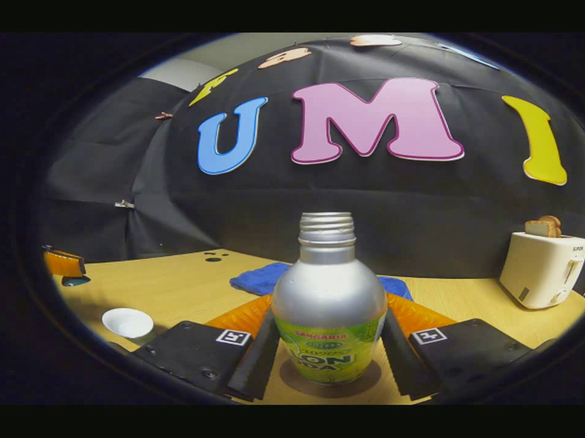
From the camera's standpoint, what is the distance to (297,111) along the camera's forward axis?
0.408 metres

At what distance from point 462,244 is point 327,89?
1.677 feet

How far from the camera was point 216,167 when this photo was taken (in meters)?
0.536

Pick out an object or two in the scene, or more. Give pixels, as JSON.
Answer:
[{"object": "teacup", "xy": [127, 322]}, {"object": "toaster", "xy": [543, 268]}, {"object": "water bottle", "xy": [329, 297]}]

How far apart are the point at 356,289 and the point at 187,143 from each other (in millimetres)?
725

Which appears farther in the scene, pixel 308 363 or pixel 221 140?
pixel 221 140

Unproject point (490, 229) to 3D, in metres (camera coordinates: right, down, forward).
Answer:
(0.399, 0.020, 0.237)

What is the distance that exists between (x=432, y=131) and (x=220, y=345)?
0.447m

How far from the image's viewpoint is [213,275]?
1.550 feet

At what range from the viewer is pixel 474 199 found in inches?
9.78

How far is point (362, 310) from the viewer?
0.082 metres

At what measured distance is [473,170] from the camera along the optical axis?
0.776 feet

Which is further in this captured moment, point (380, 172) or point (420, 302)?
point (380, 172)

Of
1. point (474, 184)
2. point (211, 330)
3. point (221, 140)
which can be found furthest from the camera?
point (221, 140)

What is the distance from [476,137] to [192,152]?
786 mm

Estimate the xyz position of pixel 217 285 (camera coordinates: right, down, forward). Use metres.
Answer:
(-0.191, 0.177, 0.422)

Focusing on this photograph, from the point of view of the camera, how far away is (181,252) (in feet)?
2.150

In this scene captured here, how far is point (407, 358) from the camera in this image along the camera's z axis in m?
0.051
